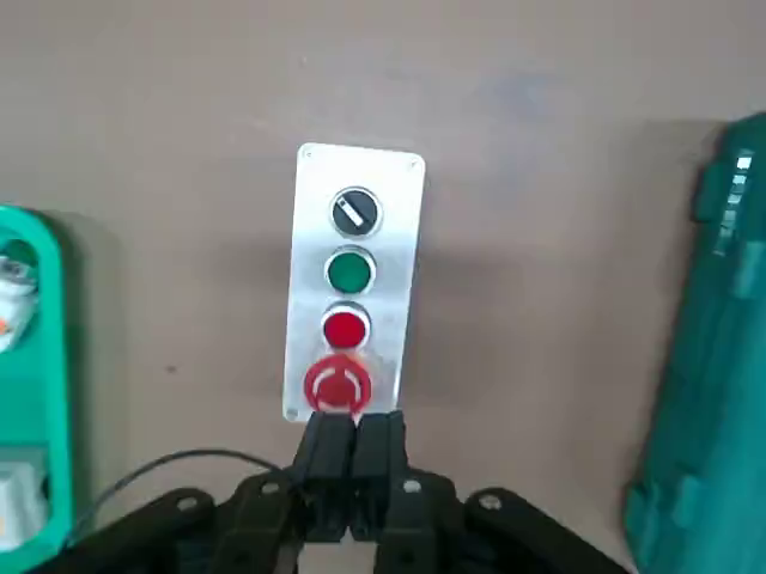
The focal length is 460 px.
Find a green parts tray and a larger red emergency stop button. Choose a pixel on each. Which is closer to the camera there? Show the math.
Green parts tray: pixel (32, 365), depth ≈ 35.4 cm
Larger red emergency stop button: pixel (336, 385), depth ≈ 26.3 cm
Comparison: 26.3 < 35.4
Closer to the camera: larger red emergency stop button
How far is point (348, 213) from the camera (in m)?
0.24
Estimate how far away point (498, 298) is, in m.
0.34
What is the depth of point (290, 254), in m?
0.33
